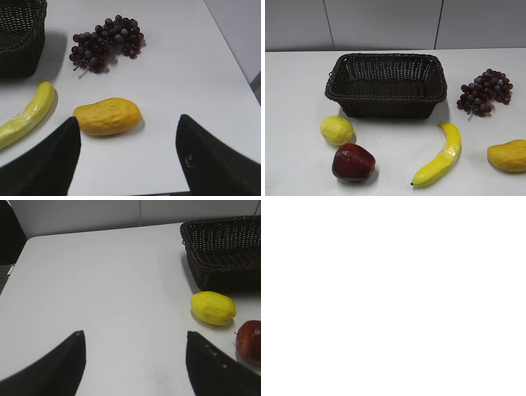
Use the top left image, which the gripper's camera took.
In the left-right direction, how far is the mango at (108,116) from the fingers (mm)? Roughly 31mm left for the mango at (108,116).
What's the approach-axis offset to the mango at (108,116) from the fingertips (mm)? About 177mm along the axis.
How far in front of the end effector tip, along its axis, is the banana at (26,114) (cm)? 20.2cm.
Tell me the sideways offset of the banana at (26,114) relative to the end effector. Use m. It's 0.172m left.
